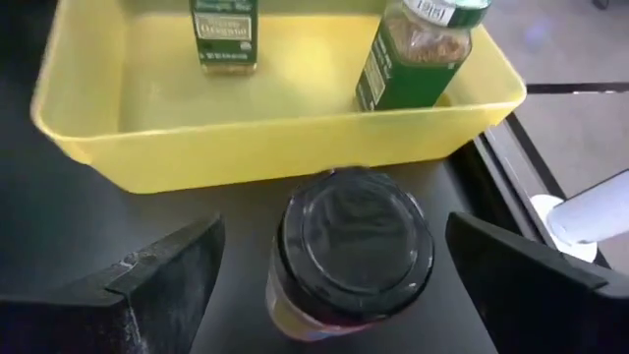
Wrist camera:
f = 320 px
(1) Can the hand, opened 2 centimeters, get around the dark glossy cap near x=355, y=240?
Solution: No.
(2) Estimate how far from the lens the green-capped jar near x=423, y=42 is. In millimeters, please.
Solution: Around 165 millimeters.
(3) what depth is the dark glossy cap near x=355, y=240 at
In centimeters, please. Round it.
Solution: Around 9 centimeters.
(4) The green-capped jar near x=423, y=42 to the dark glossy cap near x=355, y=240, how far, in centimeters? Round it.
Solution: Around 13 centimeters.
